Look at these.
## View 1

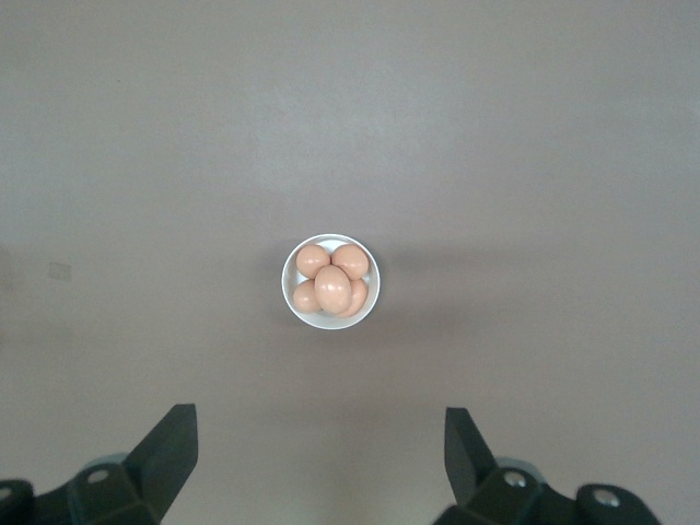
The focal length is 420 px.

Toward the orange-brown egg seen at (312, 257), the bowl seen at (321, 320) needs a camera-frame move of 10 millimeters to the left, 78 millimeters up and 28 millimeters back.
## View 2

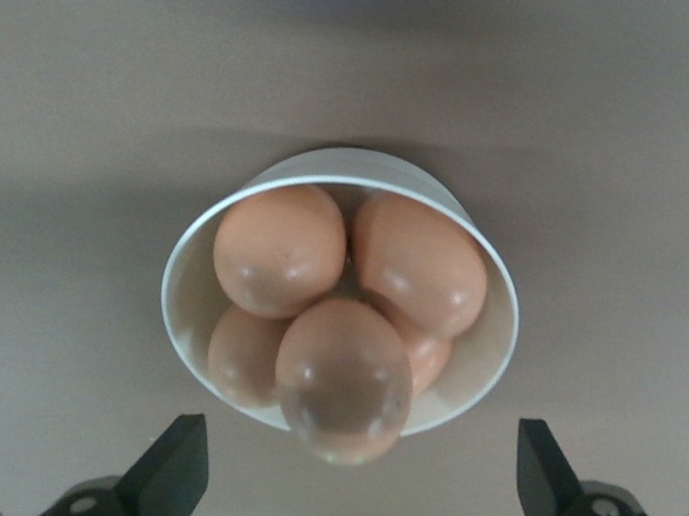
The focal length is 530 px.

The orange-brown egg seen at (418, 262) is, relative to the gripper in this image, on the right.
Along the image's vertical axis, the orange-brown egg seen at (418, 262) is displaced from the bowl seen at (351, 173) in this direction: down.
